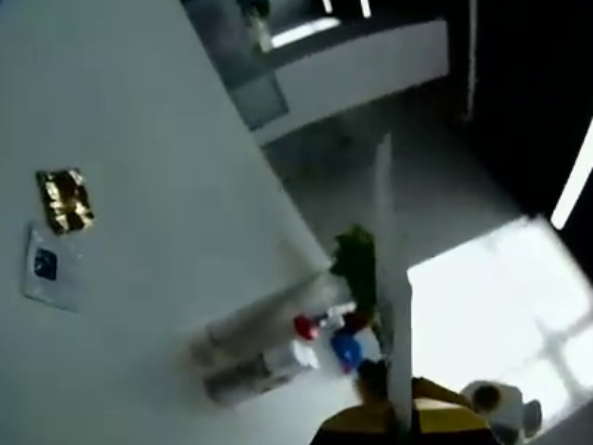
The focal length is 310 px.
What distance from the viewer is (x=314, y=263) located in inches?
53.00

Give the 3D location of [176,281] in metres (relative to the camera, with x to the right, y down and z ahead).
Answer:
(-0.153, 0.066, 0.369)

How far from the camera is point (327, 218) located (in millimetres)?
2925

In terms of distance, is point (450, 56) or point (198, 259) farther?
point (450, 56)

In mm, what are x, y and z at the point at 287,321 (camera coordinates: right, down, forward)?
(-13, 106, 332)

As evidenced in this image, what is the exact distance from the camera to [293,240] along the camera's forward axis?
1177 mm

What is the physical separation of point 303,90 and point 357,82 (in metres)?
0.494

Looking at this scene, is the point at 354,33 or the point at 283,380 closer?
the point at 283,380

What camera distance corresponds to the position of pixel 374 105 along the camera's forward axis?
3518mm

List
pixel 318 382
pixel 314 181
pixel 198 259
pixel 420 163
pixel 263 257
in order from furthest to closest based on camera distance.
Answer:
pixel 314 181 > pixel 420 163 > pixel 263 257 > pixel 318 382 > pixel 198 259

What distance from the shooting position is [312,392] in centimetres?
58.1

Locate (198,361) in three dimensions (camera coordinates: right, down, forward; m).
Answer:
(-0.121, 0.149, 0.325)

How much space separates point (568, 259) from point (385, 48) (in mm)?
2486

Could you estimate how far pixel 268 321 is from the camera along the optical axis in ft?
1.046

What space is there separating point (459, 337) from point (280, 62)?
8.841ft

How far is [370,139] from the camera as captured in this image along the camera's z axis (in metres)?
3.249

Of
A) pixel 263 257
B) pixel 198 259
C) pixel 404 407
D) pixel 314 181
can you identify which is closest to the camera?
pixel 404 407

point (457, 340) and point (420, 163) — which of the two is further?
point (420, 163)

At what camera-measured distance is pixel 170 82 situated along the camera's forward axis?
1.920 feet

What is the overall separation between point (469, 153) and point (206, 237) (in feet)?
9.939

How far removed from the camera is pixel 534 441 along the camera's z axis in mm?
1323

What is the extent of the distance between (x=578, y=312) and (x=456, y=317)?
1.073 m

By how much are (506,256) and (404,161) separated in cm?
136.2
